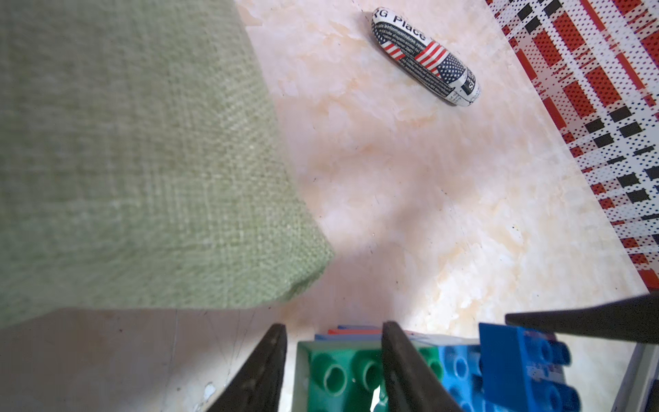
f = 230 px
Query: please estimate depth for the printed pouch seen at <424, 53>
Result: roughly 25.8 centimetres
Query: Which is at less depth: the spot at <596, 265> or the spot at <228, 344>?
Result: the spot at <228, 344>
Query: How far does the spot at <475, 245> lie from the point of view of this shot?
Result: roughly 25.1 centimetres
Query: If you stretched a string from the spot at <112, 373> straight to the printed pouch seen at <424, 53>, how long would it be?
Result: roughly 35.0 centimetres
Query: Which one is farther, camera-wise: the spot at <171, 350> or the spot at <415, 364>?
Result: the spot at <171, 350>
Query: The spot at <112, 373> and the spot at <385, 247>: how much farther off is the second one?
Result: roughly 8.7 centimetres
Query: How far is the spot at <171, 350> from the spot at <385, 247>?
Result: roughly 16.3 centimetres
